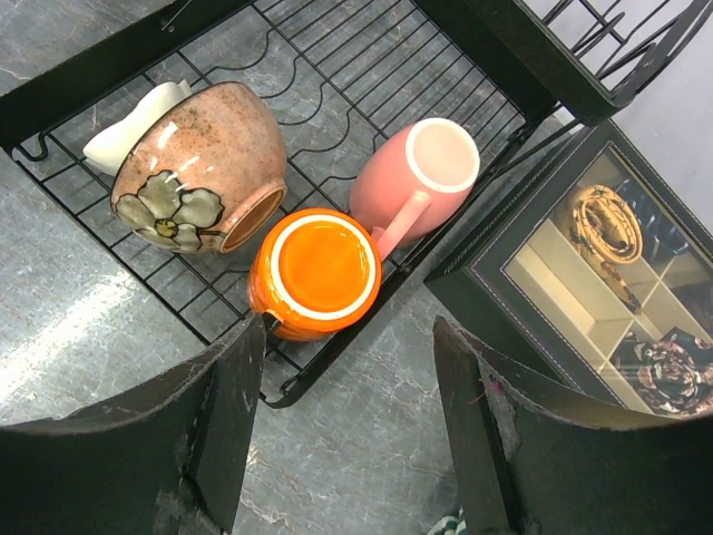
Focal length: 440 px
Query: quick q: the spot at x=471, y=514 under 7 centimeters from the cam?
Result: Nope
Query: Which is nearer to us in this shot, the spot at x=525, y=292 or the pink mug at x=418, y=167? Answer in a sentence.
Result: The pink mug at x=418, y=167 is closer to the camera.
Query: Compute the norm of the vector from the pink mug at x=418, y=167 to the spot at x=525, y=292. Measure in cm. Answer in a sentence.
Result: It's about 14.7 centimeters.
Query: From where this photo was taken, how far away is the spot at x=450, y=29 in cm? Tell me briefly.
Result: About 47.4 centimeters.
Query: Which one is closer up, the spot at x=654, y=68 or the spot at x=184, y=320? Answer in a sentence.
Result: The spot at x=654, y=68 is closest.
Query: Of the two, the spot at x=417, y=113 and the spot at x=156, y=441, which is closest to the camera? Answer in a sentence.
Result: That's the spot at x=156, y=441.
